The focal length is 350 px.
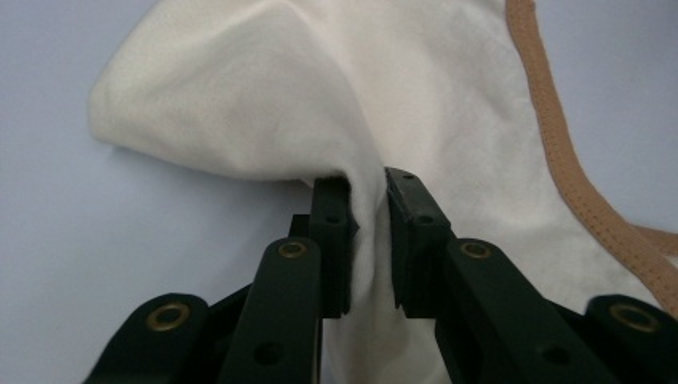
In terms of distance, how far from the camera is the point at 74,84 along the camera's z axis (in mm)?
134

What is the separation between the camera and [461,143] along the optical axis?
4.81 inches

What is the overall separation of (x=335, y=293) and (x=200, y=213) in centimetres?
6.4

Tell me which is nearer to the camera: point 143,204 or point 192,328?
point 192,328

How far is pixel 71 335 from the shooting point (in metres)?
0.109

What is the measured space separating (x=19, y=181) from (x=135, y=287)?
0.194 ft

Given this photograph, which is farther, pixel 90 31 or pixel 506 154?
pixel 90 31

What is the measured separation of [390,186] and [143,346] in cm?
7.2

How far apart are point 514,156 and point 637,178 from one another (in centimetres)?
5.5

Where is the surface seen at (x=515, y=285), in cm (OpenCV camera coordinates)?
(3.2, 1.7, 6.3)

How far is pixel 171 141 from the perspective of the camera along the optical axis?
10.1 cm

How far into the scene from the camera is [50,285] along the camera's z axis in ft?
0.371

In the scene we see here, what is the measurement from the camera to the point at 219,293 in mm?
114

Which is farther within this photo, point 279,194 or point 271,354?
point 279,194

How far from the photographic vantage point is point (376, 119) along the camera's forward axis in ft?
0.417

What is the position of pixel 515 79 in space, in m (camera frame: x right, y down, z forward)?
(0.068, -0.043, 0.130)

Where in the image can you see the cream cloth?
(320, 96)

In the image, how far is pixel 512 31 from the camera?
0.469 feet
